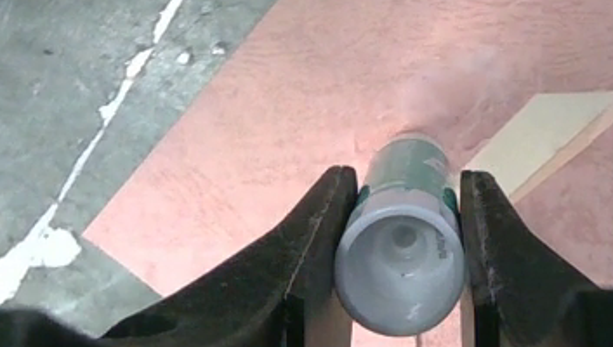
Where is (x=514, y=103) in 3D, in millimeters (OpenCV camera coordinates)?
(49, -16, 172)

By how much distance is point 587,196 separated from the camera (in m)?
0.17

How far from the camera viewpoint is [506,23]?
166 mm

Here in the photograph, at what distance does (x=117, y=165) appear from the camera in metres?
0.20

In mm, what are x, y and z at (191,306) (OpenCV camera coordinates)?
(-12, 14, 87)

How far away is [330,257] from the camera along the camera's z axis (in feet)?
0.38

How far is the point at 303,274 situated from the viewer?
9.5 centimetres

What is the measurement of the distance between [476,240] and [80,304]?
0.475 ft

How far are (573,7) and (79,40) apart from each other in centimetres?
12.0

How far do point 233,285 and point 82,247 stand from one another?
5.15 inches

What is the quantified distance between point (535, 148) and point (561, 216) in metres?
0.02

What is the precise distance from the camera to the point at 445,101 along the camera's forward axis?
17.6cm

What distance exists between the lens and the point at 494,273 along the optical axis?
9.1cm

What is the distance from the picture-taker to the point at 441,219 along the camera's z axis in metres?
0.12

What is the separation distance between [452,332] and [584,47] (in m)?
0.08

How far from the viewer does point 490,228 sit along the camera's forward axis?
0.11m

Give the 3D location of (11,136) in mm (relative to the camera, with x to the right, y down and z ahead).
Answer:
(-74, -10, 209)

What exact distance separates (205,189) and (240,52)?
0.121ft
